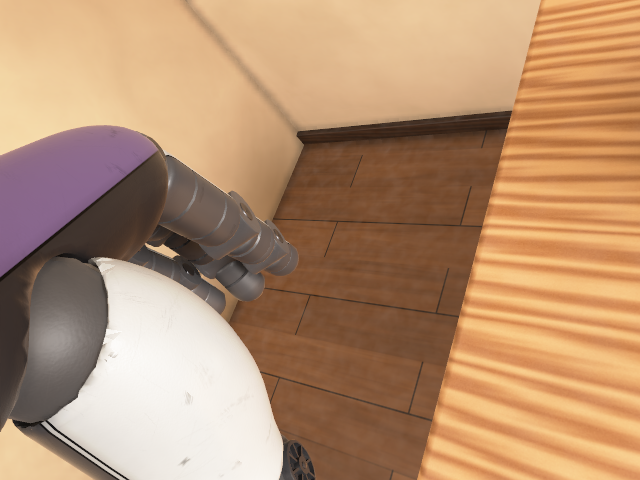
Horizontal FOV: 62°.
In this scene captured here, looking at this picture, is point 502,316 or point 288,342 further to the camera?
point 288,342

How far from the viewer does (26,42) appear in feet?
4.217

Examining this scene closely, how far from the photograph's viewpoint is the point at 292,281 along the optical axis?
5.891 feet

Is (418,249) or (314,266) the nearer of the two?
(418,249)

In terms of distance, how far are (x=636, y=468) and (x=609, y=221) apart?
229mm

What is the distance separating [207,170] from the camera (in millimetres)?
1749

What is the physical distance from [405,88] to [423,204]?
1.212ft

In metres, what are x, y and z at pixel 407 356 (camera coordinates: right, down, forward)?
(0.238, 0.316, 1.434)

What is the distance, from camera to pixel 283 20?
1.576 meters

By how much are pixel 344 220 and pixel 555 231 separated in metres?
1.272

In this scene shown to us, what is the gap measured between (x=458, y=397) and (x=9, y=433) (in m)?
1.237

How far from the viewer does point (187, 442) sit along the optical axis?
0.425 feet

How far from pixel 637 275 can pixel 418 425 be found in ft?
3.101

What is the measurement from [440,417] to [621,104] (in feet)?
1.288

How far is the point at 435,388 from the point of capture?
1349 millimetres

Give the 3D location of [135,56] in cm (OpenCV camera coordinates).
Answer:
(-53.1, -52.8, 151.9)

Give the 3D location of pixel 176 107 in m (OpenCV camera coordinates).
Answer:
(-0.446, -0.411, 1.639)

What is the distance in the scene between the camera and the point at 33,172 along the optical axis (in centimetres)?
13.6

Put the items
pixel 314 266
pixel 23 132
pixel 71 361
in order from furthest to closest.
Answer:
pixel 314 266 > pixel 23 132 > pixel 71 361

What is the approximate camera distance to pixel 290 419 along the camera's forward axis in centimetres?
152.9

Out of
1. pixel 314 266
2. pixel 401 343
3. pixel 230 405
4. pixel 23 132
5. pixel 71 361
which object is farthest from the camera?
pixel 314 266

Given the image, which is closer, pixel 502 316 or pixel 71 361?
pixel 71 361

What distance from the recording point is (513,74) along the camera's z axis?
145.9cm
